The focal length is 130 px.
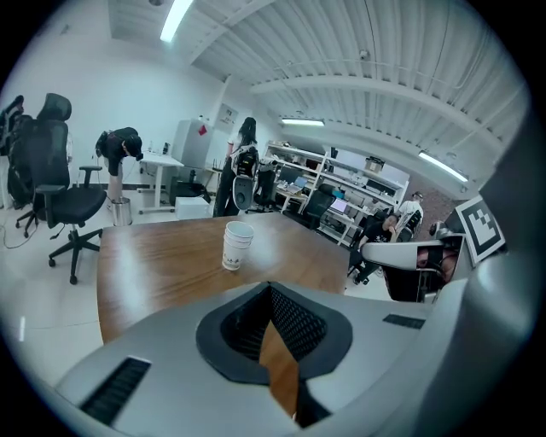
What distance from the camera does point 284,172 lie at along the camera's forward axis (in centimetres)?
319.8

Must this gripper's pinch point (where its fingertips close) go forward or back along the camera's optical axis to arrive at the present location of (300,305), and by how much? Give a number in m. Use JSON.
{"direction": "back", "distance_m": 0.038}

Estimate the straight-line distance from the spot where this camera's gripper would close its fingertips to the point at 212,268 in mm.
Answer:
269

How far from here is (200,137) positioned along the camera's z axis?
1885 millimetres

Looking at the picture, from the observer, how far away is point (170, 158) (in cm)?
173.6

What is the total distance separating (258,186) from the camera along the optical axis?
257.5cm

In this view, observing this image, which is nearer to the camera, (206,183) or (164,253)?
(164,253)

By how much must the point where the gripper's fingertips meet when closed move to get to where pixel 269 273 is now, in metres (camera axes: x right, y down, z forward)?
(-0.012, 0.121, 0.254)

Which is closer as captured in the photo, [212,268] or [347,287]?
[212,268]

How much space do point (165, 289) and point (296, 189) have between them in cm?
266.4

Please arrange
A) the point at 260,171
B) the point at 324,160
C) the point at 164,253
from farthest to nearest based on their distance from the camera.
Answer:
1. the point at 324,160
2. the point at 260,171
3. the point at 164,253

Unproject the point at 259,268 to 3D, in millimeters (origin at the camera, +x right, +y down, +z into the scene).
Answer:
(-33, 161, 371)

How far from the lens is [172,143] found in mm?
1930

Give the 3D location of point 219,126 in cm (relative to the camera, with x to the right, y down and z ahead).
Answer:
(-109.1, -189.8, 233.9)

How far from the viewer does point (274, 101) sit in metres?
2.751

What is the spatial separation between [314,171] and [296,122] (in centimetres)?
134.4

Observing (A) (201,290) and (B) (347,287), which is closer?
(A) (201,290)

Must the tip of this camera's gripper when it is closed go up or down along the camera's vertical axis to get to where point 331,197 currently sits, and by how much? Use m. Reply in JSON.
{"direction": "up", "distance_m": 0.331}

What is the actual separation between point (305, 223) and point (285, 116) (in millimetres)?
3565

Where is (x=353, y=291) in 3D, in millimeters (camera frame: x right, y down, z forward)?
(1144, 1056, 1441)

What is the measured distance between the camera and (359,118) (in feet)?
6.946

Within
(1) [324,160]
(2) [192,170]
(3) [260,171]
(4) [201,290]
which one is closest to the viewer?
(4) [201,290]

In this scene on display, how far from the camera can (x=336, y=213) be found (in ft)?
8.192

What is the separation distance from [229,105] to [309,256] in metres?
3.274

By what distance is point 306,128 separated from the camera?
351.1 cm

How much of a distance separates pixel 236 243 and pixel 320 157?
3343 millimetres

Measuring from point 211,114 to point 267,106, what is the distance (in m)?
1.821
